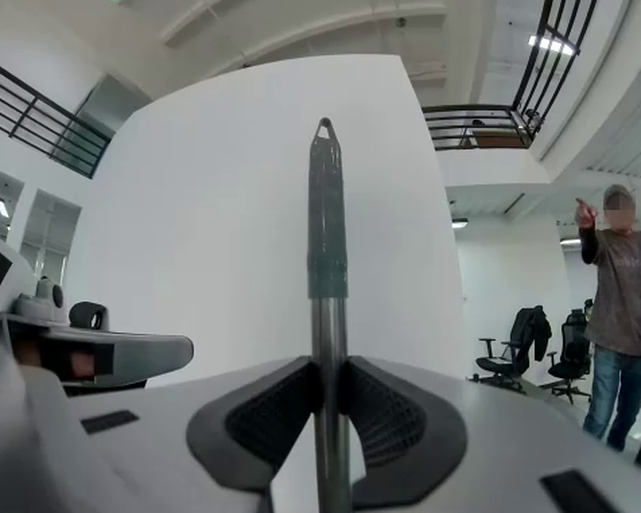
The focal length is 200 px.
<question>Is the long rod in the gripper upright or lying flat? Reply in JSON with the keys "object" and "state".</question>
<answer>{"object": "rod", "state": "upright"}</answer>
<question>Tell me the distance from the viewpoint to the point at [357, 183].</question>
<answer>Approximately 415 mm.</answer>
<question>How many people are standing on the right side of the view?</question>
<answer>Just one person</answer>
<question>depth check: the white wall at [232, 244] vs the point at [467, 116], which is farther</question>
<answer>The point at [467, 116].</answer>
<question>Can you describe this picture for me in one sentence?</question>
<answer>A black two-fingered gripper holds a metal rod with a dark grey-green looped end upright in front of a big white panel, in a bright office-like space with black chairs, railings above and a person pointing at the right.</answer>
